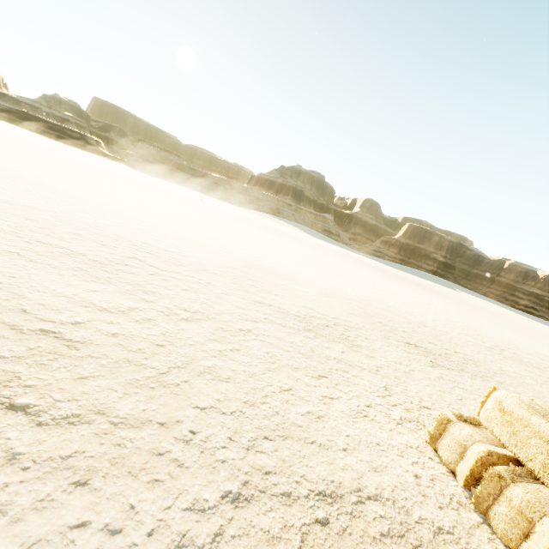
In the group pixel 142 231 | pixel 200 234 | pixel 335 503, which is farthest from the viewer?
pixel 200 234

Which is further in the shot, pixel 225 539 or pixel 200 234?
pixel 200 234

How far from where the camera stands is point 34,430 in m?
1.64

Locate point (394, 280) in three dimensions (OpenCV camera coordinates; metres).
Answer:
(11.17, 0.52, 25.62)

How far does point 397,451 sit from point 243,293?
3.71 metres

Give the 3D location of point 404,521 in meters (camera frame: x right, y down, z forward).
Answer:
(0.91, 1.74, 1.93)

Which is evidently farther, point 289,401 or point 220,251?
point 220,251

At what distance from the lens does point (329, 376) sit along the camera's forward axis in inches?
140

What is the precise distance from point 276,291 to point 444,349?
4.62 m

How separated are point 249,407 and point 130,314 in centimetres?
185

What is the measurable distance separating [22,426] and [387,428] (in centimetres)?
308

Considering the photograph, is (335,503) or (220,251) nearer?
(335,503)

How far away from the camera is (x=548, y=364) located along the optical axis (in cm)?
1075

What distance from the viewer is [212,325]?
3.76m

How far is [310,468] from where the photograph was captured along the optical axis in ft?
6.82

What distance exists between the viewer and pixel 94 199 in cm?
1001

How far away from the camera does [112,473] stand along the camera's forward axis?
5.14 feet

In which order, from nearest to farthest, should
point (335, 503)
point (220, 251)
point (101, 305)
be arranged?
point (335, 503)
point (101, 305)
point (220, 251)

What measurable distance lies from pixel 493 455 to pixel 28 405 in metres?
3.59

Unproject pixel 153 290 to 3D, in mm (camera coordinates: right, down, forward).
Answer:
(-1839, 242, 4188)

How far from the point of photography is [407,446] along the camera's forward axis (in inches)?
108

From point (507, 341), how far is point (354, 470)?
48.0 ft

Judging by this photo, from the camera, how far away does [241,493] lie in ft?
5.63
